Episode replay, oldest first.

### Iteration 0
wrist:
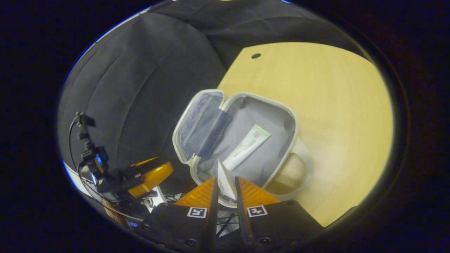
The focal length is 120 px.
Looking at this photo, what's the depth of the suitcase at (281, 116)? ~24.0 centimeters

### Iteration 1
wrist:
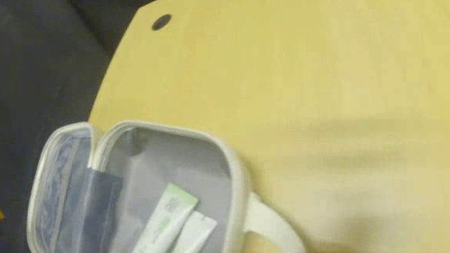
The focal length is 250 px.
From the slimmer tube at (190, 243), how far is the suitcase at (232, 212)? ~10.2 centimeters
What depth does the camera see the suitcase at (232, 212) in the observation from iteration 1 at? ~17.8 centimeters
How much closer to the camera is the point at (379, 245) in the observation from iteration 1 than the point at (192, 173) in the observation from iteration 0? 10.7 centimeters
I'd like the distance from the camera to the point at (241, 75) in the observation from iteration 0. ~43.1 centimeters
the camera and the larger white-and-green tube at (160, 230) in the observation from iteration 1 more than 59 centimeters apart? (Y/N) N
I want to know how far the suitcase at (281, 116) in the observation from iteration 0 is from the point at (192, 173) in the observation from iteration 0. ~28.2 centimeters
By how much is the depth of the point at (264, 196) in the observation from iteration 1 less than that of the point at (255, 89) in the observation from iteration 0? 11.3 centimeters
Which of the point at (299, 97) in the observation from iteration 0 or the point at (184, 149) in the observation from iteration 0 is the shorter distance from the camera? the point at (299, 97) in the observation from iteration 0
